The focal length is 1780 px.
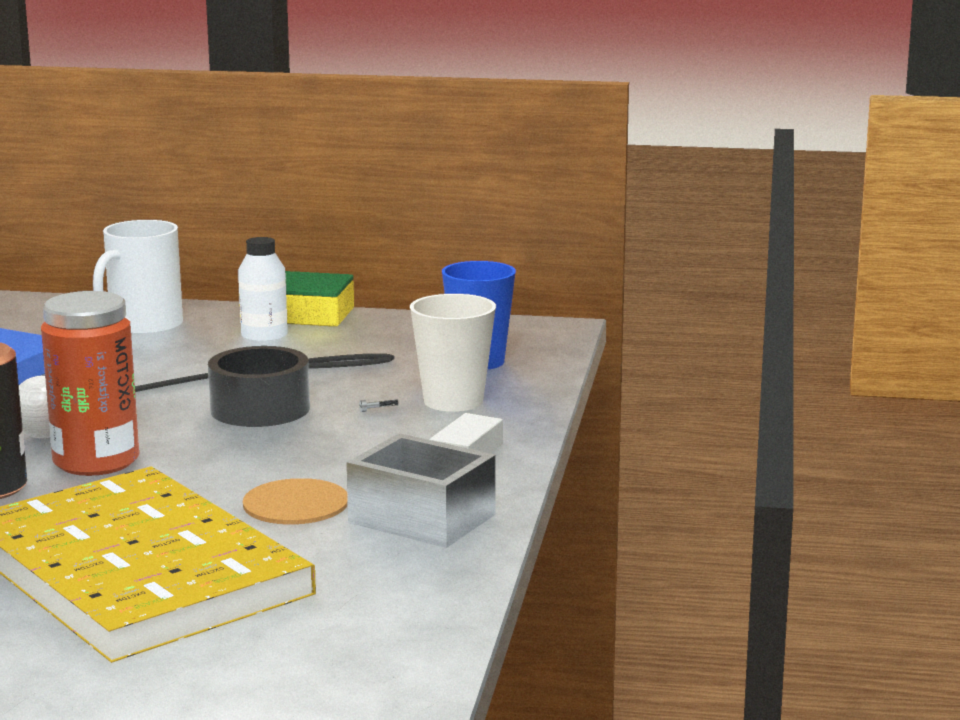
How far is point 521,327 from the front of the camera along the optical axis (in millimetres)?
1927

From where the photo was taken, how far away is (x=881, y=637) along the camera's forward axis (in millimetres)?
2658

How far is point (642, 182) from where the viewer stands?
5490 mm

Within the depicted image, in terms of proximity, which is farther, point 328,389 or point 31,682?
point 328,389

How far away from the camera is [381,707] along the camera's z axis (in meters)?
1.159

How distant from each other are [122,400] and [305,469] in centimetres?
16.7

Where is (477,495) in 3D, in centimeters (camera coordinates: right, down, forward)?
(-0.2, 10.8, 142.0)

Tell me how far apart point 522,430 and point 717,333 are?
2.477m

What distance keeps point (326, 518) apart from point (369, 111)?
0.704m

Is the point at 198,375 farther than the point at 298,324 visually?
No

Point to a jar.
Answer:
(90, 382)

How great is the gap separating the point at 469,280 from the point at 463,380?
0.130 m

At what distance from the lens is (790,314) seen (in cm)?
124.9

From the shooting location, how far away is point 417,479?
138.7cm

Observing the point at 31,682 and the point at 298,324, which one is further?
the point at 298,324

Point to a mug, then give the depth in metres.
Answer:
(143, 272), 1.891 metres

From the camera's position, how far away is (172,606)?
4.075ft

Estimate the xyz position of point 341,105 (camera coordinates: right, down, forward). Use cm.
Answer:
(-15.7, -28.9, 201.9)

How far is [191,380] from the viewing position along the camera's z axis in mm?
1760
